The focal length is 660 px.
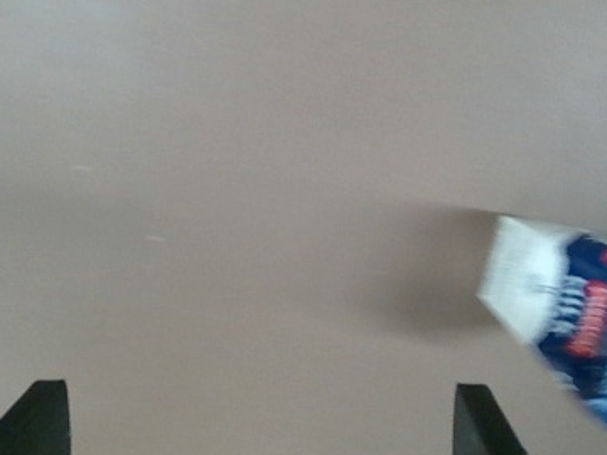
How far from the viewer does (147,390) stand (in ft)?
1.867

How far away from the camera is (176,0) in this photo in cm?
50.2

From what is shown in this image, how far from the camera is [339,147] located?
521 mm

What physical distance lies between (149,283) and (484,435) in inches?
17.74

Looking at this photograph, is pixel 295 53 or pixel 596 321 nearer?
pixel 596 321

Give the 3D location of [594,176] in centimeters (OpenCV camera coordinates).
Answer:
(23.2, -4.1, 51.8)

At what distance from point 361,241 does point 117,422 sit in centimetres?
26.3

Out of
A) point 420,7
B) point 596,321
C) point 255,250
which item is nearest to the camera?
point 596,321

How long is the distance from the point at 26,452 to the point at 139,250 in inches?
16.62

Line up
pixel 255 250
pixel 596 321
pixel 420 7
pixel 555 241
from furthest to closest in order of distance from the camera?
pixel 255 250 > pixel 420 7 > pixel 555 241 > pixel 596 321

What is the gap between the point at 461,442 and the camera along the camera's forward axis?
150mm

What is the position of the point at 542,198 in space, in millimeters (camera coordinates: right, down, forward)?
(191, -24, 523)

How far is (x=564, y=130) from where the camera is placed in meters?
0.511

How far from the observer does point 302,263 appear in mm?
541

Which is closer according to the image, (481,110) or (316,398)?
(481,110)

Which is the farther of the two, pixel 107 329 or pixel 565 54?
pixel 107 329

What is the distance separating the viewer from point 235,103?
0.517 meters

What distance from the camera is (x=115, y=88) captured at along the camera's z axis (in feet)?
1.700

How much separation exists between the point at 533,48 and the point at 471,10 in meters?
0.057

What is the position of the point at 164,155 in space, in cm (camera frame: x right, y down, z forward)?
(-11.3, -5.9, 52.7)

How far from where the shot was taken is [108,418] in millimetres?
576

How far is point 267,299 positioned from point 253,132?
138mm

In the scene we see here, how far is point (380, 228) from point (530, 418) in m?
0.207
